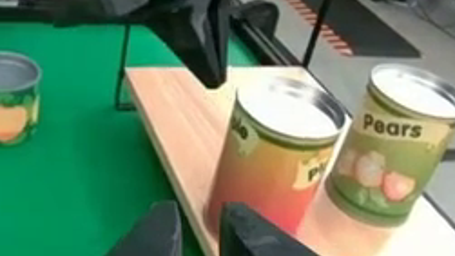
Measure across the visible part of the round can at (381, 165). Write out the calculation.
True span ≈ 11.5 cm
Edge pixels: (357, 216), (428, 73)
Span in pixels = √((428 - 357)² + (216 - 73)²) = 160 px
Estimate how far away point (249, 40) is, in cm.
75.0
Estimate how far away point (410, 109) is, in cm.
37.8
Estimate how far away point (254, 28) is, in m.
0.77
